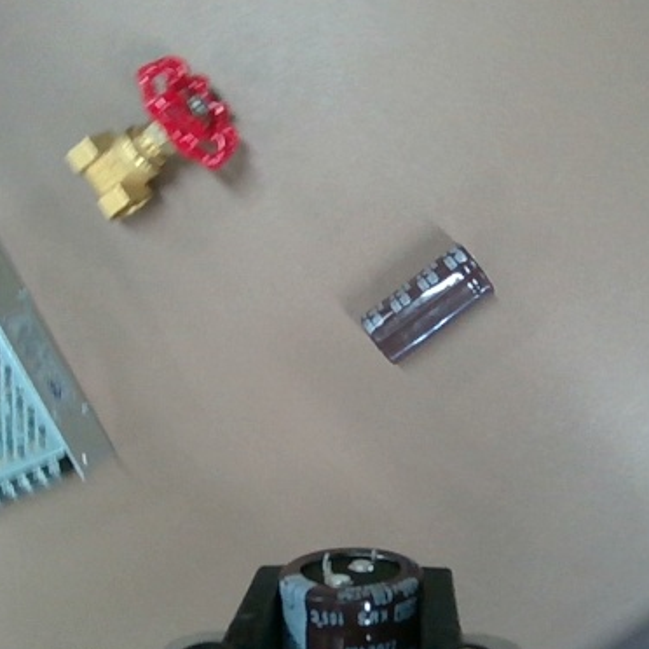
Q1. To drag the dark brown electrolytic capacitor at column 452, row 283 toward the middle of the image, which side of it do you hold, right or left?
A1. left

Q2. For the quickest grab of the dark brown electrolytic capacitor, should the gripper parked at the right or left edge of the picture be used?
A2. right

